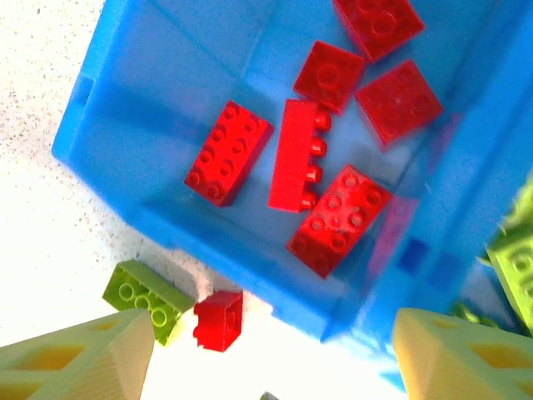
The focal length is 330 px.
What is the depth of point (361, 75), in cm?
19.8
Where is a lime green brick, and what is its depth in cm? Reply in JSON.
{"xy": [511, 252], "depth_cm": 16.2}
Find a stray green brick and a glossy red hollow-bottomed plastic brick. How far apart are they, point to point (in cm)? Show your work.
Stray green brick: pixel (136, 287), depth ≈ 24.0 cm
Glossy red hollow-bottomed plastic brick: pixel (237, 139), depth ≈ 21.1 cm
Gap in the image plane ≈ 12.9 cm
Depth gap = 24.0 - 21.1 = 2.9 cm
Straight-line distance = √(gap in the image plane² + depth gap²) = √(12.9² + 2.9²) = 13.2 cm
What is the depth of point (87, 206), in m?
0.28
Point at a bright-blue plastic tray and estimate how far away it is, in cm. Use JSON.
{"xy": [165, 62], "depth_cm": 16.7}
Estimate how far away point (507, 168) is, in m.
0.09
